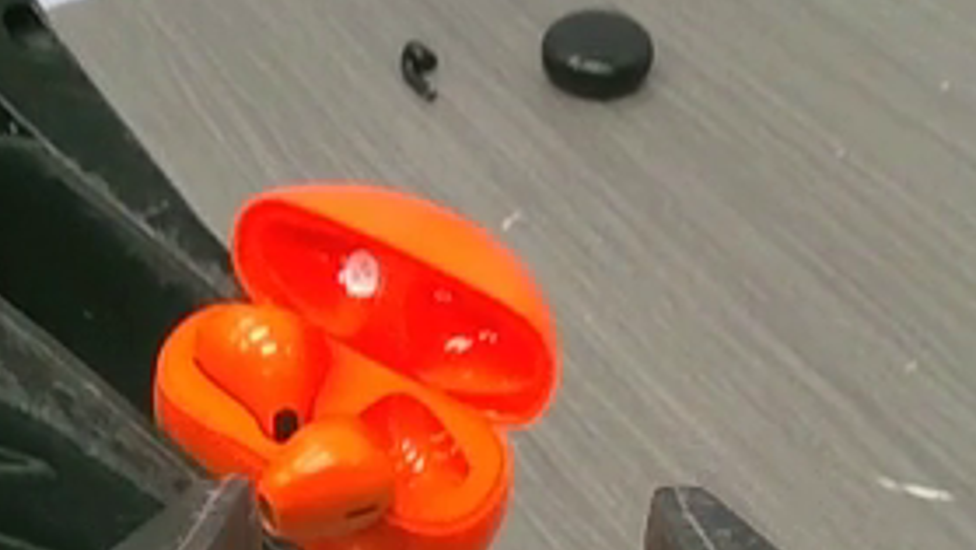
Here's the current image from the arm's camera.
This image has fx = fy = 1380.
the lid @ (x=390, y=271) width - 0.8in
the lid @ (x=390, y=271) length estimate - 1.8in
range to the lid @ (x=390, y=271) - 6.8in
